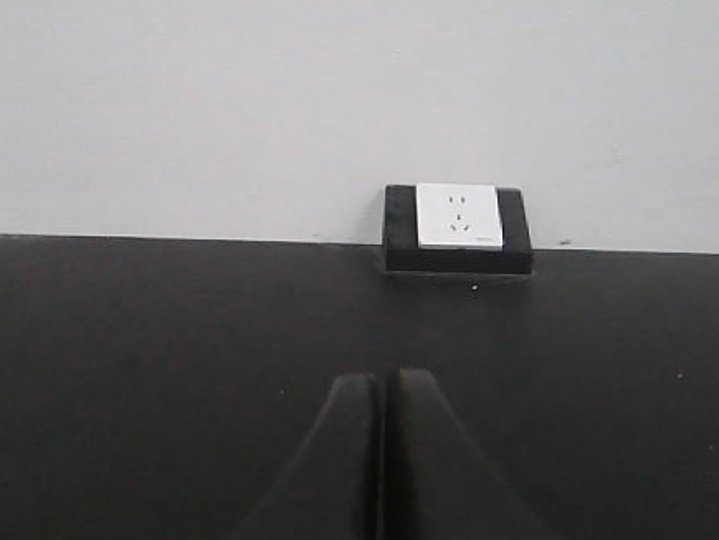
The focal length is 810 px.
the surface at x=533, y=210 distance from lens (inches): 34.6
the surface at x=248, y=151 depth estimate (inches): 33.4
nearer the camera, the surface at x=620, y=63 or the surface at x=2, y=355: surface at x=2, y=355
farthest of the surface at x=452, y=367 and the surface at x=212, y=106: surface at x=212, y=106
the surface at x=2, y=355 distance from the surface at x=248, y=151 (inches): 13.3
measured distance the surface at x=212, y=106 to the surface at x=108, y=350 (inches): 12.4
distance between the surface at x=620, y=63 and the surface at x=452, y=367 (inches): 16.1
